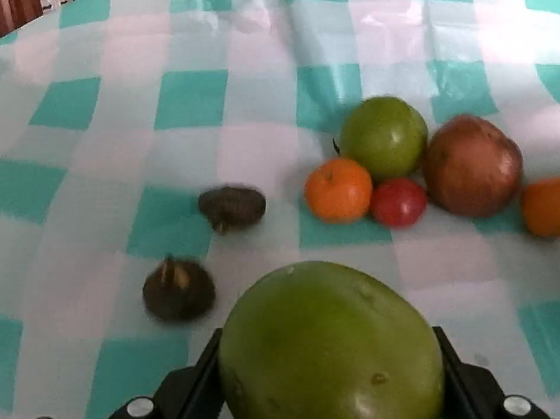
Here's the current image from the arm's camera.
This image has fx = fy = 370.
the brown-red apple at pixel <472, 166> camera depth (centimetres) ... 19.0
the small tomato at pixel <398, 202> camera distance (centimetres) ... 20.6
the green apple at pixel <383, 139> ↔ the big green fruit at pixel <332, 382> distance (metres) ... 0.170
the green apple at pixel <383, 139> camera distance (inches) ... 8.4
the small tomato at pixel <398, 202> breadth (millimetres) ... 32
